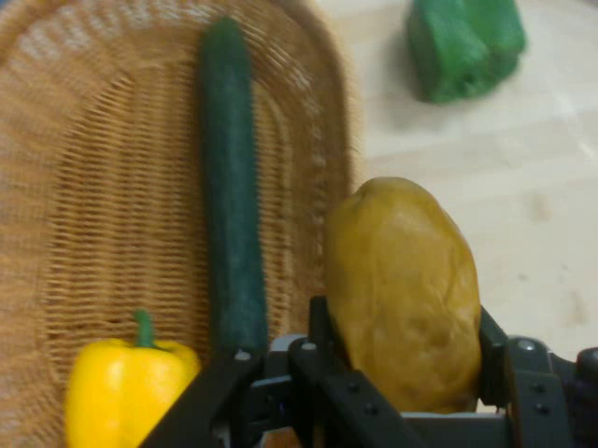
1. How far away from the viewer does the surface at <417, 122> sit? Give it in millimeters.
It's 402 mm away.
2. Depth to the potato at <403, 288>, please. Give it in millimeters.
Depth: 148 mm.
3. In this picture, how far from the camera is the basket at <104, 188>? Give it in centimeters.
The depth is 39.8 cm.
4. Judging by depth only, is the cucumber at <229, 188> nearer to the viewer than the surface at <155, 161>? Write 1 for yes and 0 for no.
1
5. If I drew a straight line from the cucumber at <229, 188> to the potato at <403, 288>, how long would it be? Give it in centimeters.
Close to 21.6 cm.
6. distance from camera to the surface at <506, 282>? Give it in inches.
That's 14.5 in.
